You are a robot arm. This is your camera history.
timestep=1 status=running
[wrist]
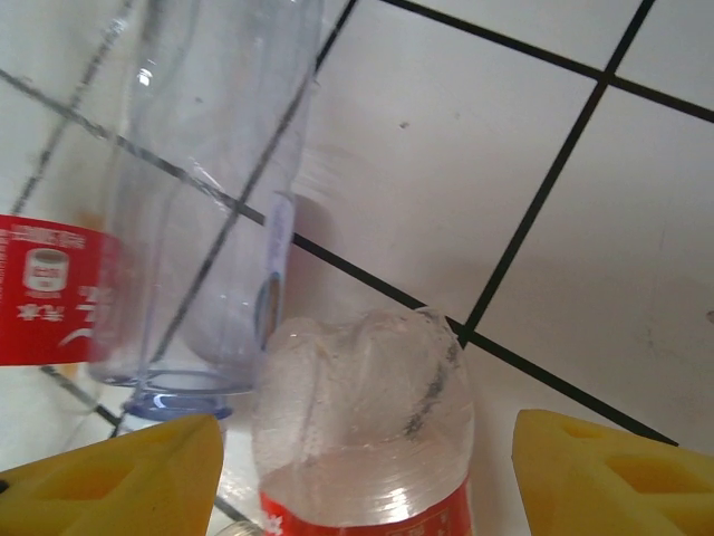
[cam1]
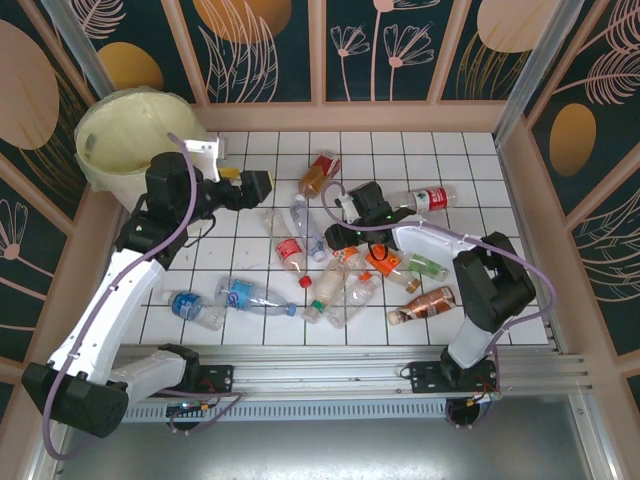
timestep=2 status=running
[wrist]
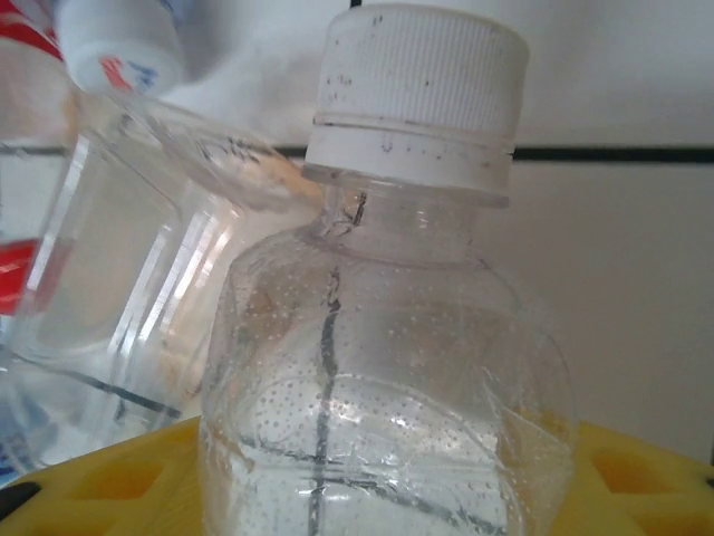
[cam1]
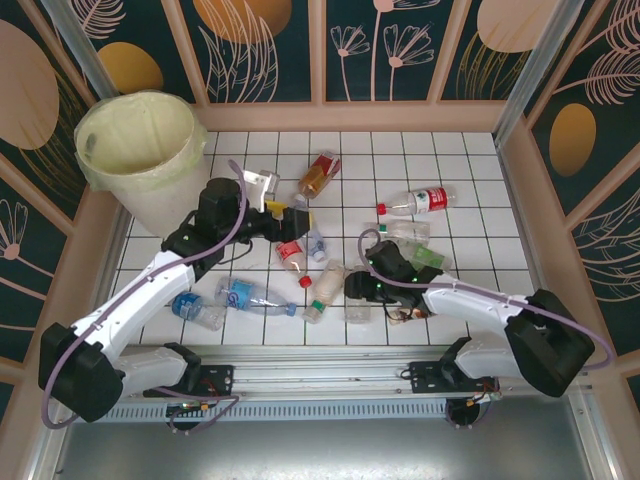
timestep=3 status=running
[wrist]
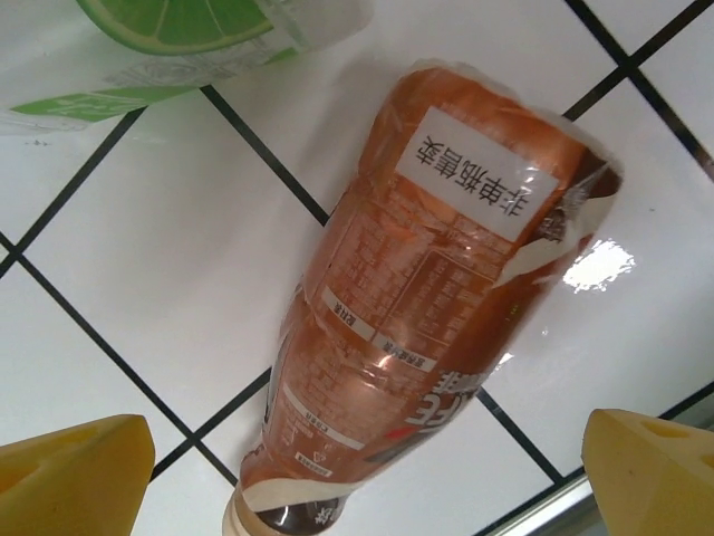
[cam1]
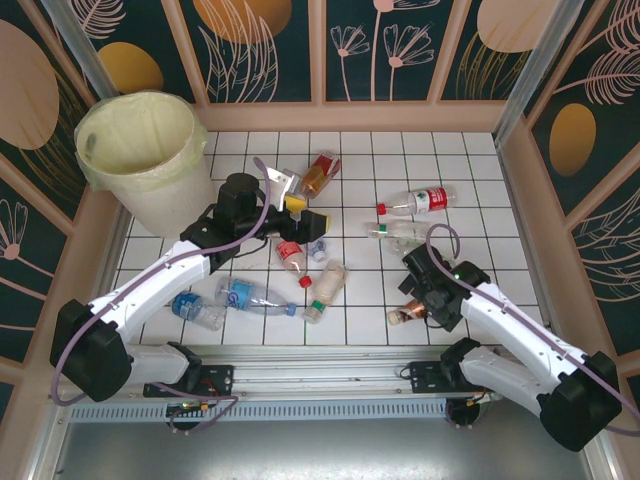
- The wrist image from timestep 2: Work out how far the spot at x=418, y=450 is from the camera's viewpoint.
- Approx. 2.4 inches.
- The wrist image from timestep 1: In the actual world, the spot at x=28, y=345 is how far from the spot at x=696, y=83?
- Approx. 9.0 inches.
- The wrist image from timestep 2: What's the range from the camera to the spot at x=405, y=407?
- Approx. 2.5 inches.
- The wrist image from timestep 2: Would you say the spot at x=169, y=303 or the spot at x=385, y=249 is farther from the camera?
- The spot at x=169, y=303.
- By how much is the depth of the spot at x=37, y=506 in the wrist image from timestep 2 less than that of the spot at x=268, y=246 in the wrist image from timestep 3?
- 3.8 inches.
